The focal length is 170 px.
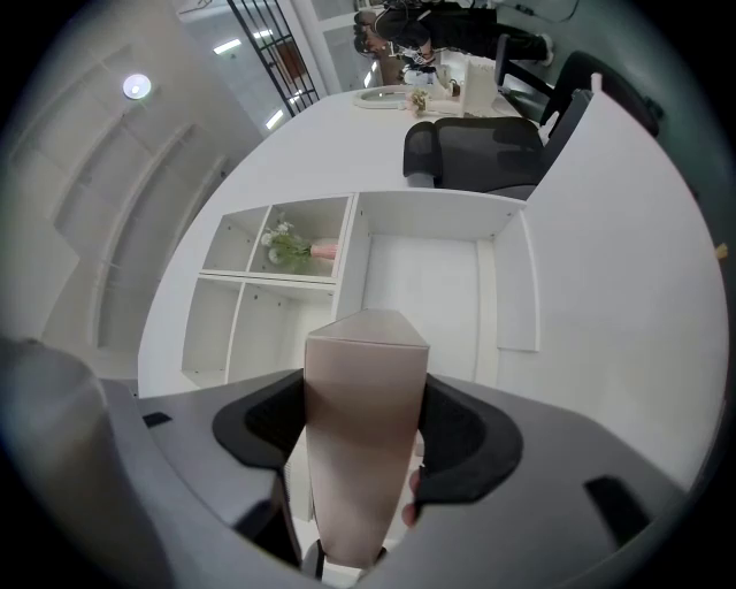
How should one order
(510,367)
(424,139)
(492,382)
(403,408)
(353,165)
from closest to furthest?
(403,408) < (510,367) < (492,382) < (424,139) < (353,165)

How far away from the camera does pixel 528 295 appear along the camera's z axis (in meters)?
0.376

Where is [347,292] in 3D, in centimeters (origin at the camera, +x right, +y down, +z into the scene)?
(-5.3, 0.4, 47.1)

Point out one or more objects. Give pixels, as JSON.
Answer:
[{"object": "round ceiling light", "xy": [136, 86]}]

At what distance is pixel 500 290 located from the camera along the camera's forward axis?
1.729 feet

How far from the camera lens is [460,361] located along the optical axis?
541 mm

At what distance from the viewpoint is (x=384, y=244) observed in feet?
2.302

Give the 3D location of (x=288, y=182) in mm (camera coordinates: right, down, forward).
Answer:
(-491, -679, 921)

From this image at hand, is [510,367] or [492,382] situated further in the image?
[492,382]

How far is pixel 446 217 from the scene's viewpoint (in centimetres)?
53.8

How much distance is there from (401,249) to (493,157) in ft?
1.987

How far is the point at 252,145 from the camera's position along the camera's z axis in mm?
3156

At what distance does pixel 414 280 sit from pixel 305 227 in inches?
19.25

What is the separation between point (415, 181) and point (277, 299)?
80.7 centimetres

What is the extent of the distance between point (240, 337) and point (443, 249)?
0.795 meters

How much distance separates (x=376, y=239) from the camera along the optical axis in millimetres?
712

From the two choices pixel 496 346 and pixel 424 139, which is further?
pixel 424 139

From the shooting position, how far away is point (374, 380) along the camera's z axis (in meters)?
0.076
